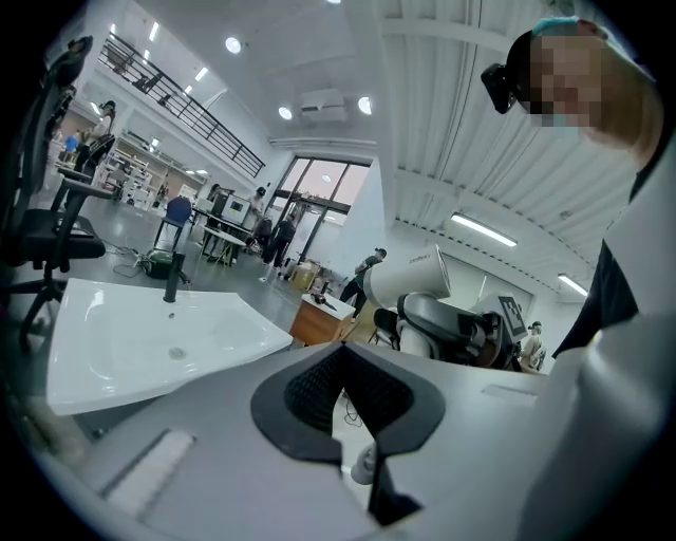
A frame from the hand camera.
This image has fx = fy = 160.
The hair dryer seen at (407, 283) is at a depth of 0.18 m.
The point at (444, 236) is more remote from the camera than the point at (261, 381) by 3.37 m.
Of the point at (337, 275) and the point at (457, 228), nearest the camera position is the point at (457, 228).
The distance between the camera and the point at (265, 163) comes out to 5.33 m.
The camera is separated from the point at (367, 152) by 4.31 m.
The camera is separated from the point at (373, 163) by 4.23 m.
